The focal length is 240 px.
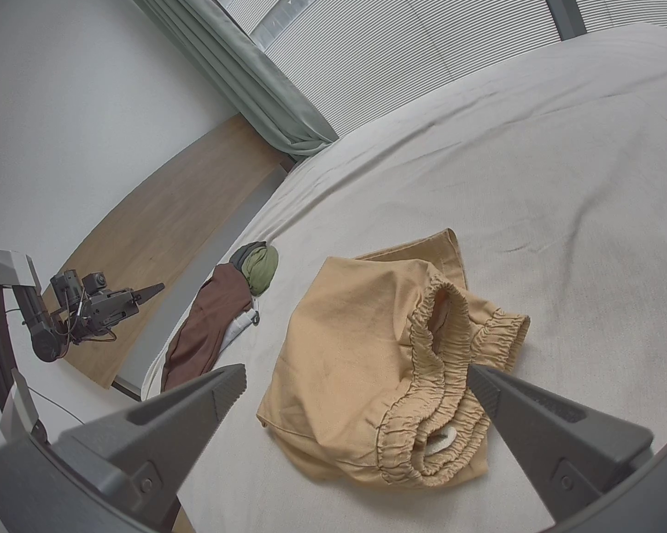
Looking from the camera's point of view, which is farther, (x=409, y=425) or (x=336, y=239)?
(x=336, y=239)

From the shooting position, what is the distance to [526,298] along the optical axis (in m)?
0.167

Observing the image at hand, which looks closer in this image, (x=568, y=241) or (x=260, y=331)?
(x=568, y=241)

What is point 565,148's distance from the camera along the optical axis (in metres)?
0.210

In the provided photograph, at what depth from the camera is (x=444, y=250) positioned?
248mm

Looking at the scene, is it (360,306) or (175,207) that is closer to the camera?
(360,306)

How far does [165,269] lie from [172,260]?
5.0 cm

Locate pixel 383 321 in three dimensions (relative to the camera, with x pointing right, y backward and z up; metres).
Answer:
(0.051, -0.239, -0.056)

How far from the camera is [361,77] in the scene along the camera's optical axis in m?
0.961

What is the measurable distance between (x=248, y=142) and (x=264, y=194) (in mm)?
317

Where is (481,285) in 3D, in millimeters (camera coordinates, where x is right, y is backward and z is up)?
(143, -207, -21)

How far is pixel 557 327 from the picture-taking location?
136 millimetres

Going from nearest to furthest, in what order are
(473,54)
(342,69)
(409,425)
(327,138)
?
(409,425), (473,54), (342,69), (327,138)

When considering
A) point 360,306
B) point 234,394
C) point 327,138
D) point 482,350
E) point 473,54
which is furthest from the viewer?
point 327,138

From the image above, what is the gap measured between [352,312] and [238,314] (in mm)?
325

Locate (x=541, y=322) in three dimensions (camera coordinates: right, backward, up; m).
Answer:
(0.164, -0.147, -0.048)

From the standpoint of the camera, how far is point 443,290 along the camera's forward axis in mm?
166

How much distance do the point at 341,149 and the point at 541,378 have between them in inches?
41.02

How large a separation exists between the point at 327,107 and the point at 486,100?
943 millimetres

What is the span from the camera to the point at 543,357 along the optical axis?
133 mm

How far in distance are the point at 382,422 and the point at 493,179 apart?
32.4cm

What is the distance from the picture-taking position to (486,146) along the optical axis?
1.082 feet

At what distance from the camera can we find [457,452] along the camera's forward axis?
0.401 feet
